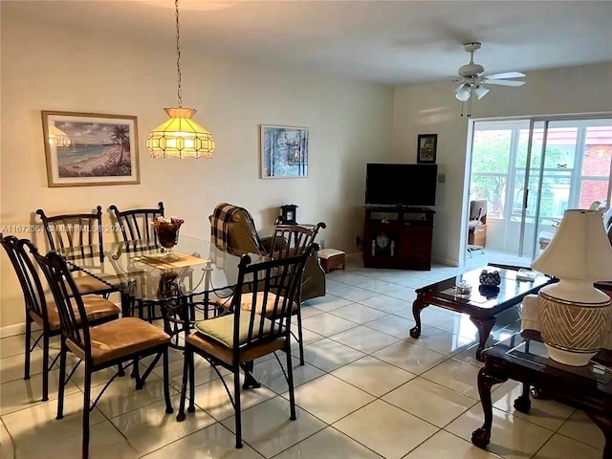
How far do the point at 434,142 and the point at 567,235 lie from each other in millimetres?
4388

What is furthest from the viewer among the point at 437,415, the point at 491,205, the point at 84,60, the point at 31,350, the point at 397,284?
the point at 491,205

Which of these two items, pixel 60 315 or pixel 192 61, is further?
pixel 192 61

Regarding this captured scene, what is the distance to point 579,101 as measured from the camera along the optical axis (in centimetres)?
495

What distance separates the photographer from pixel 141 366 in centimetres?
317

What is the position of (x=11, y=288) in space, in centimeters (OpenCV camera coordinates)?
(-242, 48, 370)

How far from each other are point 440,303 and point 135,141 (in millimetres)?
3041

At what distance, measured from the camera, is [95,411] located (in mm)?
2586

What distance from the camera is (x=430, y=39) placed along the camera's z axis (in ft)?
12.9

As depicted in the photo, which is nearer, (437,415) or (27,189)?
(437,415)

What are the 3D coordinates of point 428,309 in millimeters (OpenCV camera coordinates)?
(1219, 792, 4449)

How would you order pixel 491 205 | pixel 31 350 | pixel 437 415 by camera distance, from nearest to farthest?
pixel 437 415 → pixel 31 350 → pixel 491 205

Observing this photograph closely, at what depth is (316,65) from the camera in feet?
16.6

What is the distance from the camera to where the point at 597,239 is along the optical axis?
2.06 metres

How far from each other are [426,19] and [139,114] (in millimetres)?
2615

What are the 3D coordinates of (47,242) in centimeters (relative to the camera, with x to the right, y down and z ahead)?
(-216, 11, 374)

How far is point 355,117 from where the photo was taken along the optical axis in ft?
20.3

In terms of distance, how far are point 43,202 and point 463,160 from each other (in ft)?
16.1

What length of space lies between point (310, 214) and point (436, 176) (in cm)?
181

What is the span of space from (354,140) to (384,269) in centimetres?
184

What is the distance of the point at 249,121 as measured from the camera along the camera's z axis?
16.4ft

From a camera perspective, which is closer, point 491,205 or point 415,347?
point 415,347

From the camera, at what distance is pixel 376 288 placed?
202 inches
